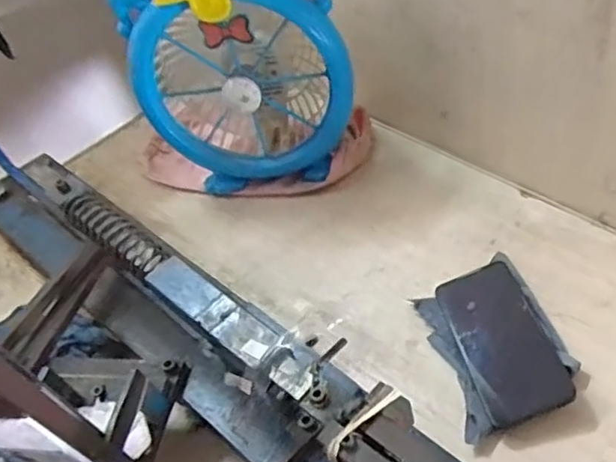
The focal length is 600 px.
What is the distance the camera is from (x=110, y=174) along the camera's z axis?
0.870 meters

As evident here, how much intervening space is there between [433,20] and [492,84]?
0.323 feet

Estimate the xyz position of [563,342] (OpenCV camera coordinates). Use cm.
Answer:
(23.7, 10.3, 51.9)

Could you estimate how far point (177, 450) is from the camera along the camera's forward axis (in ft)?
1.802

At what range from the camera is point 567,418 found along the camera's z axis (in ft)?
1.567

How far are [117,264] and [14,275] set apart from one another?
7.74 inches

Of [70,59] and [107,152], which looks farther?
[70,59]

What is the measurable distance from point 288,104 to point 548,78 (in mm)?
335

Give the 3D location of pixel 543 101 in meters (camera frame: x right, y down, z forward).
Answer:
(0.243, -0.135, 0.593)

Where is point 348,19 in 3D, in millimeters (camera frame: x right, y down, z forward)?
(56, -267, 777)

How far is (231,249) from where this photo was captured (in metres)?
0.723

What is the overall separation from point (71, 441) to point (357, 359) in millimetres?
251

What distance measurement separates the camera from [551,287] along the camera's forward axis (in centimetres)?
56.8

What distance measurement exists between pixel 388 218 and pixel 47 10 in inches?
29.89

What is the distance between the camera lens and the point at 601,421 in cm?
46.6

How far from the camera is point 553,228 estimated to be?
24.27 inches

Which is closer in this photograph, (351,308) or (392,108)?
(351,308)

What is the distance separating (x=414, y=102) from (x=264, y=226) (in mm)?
241

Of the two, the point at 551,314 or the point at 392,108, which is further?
the point at 392,108

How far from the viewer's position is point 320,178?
0.755m

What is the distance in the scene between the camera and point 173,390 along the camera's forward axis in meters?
0.522

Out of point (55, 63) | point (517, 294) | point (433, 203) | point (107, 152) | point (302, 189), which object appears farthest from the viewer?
point (55, 63)

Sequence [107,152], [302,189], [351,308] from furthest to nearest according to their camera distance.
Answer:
1. [107,152]
2. [302,189]
3. [351,308]
